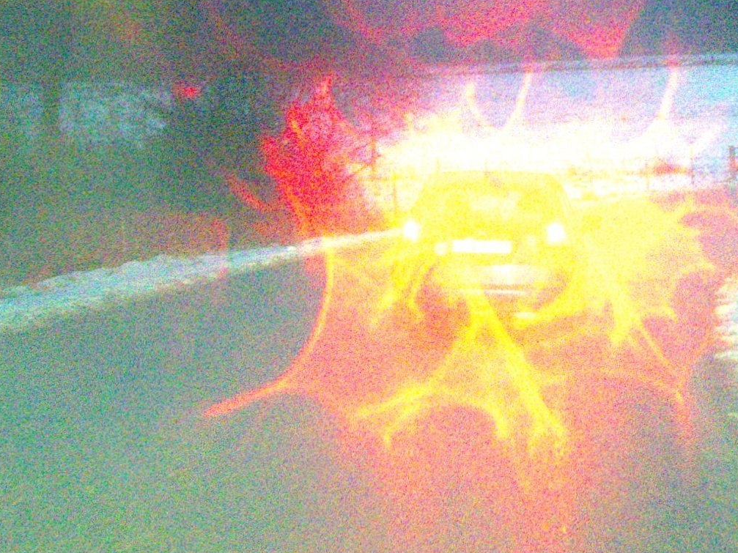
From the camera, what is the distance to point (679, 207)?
23789mm

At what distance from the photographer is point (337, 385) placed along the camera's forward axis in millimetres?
17772

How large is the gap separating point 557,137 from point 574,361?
195cm

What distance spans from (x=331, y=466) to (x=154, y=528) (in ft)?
7.83

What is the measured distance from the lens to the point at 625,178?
21462 mm

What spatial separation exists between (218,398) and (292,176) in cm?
2757

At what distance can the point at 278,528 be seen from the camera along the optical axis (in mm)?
11016

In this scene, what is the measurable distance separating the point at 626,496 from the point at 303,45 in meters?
38.6

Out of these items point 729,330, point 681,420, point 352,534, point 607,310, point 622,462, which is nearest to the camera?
point 352,534

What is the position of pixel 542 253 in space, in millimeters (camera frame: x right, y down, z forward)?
(1489, -201, 21517)

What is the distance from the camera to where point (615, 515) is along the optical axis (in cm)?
1168

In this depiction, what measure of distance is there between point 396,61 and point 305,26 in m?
2.36

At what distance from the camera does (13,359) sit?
2493 centimetres

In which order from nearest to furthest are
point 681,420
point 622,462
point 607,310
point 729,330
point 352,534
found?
point 352,534, point 622,462, point 681,420, point 607,310, point 729,330

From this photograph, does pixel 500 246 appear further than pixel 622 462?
Yes

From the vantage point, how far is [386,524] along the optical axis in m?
11.2

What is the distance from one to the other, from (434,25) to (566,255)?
95.4 ft

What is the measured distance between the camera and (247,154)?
4304 cm

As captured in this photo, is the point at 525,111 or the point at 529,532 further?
the point at 525,111

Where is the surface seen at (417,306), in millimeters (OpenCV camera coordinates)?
(417, 257, 21679)

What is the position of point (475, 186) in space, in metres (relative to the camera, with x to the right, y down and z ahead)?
(0.92, -0.77, 21.64)

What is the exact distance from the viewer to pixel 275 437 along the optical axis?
576 inches

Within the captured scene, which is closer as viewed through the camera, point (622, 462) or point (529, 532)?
point (529, 532)
